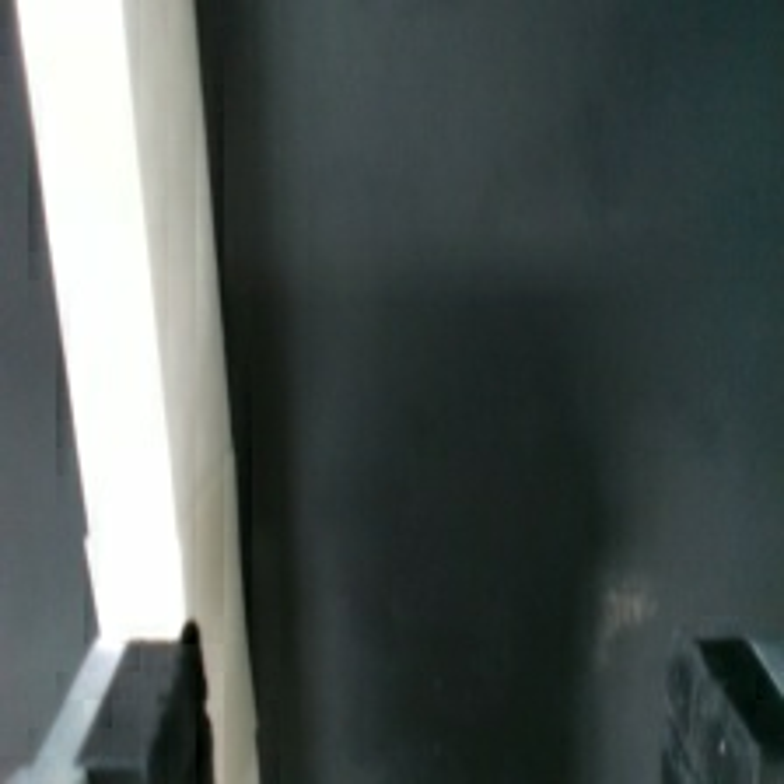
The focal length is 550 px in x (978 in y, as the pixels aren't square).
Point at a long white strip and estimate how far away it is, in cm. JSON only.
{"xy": [117, 117], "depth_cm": 10.4}
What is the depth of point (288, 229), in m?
0.136
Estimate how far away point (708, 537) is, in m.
0.137
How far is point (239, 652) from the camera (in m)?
0.154
